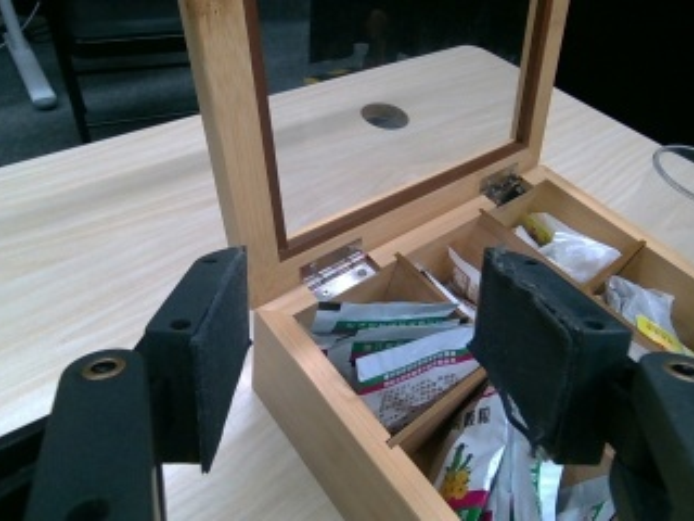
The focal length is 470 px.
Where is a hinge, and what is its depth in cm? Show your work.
Location: (343, 268)
Edge pixels: (330, 255), (346, 288)
Size in the image = sqrt((346 - 330)**2 + (288 - 255)**2) = 37 px
Real size ~ 1.8 cm
Depth = focal length * real size / size in the image = 470 * 1.8 / 37 = 22.9 cm
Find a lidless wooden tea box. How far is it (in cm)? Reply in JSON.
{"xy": [367, 161], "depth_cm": 23.1}
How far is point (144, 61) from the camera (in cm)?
167.6
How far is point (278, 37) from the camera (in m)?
0.170
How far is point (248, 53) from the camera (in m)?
0.162
